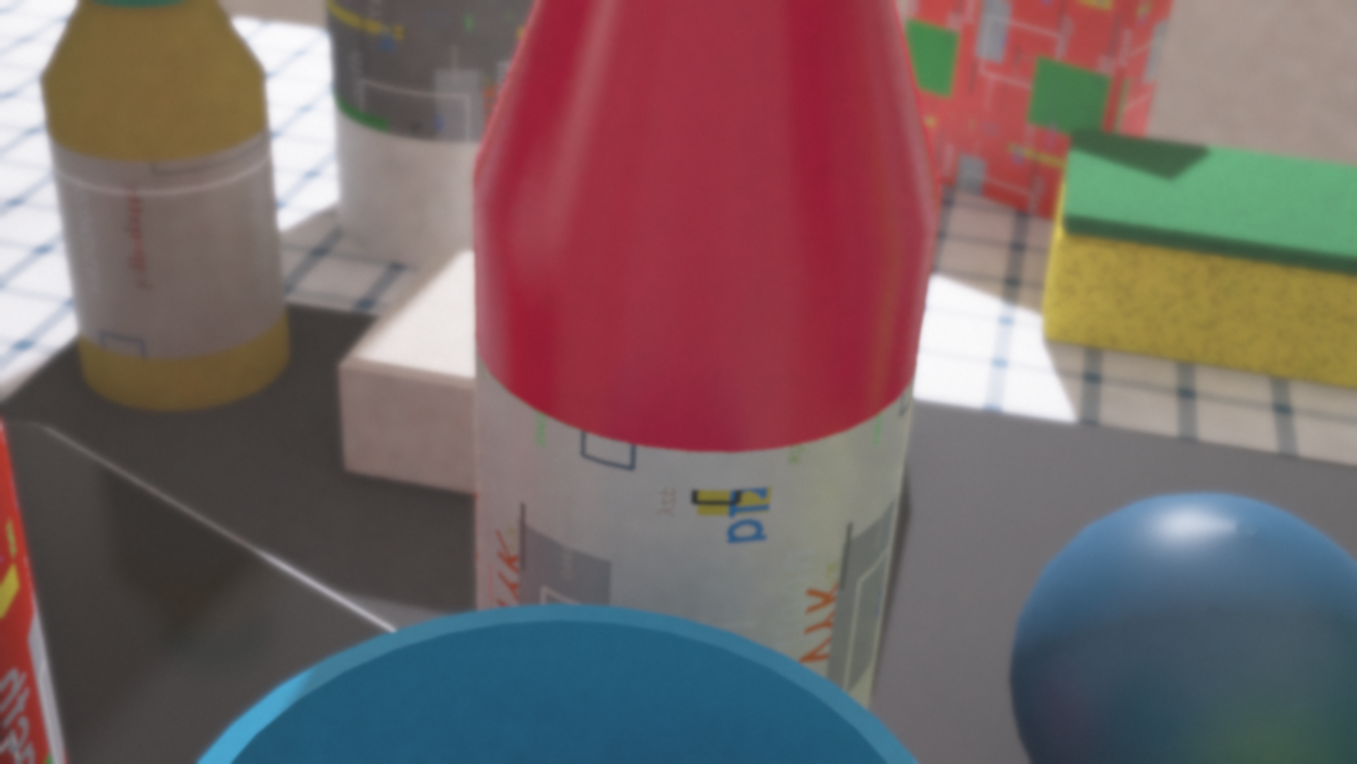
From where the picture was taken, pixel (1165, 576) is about twenty-seven centimetres away.
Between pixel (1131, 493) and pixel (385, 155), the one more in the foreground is pixel (1131, 493).
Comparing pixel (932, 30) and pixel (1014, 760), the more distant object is pixel (932, 30).
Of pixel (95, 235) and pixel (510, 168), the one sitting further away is pixel (95, 235).
